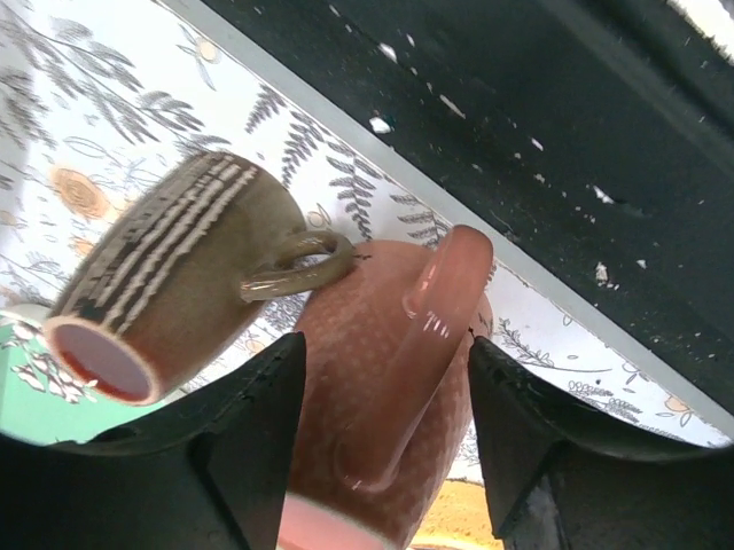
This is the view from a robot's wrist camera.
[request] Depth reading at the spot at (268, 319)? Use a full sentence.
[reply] The spot at (268, 319) lies at roughly 25.8 cm from the camera.
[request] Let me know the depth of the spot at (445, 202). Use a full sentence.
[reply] The spot at (445, 202) is at a depth of 18.3 cm.
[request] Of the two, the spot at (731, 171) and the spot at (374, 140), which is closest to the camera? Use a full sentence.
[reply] Comparing the spot at (731, 171) and the spot at (374, 140), the smaller distance from the camera belongs to the spot at (731, 171).
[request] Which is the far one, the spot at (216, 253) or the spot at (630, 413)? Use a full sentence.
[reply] Between the spot at (216, 253) and the spot at (630, 413), the greater distance from the camera belongs to the spot at (630, 413).
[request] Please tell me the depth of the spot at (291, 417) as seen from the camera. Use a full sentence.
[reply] Looking through the camera, the spot at (291, 417) is about 12.7 cm away.
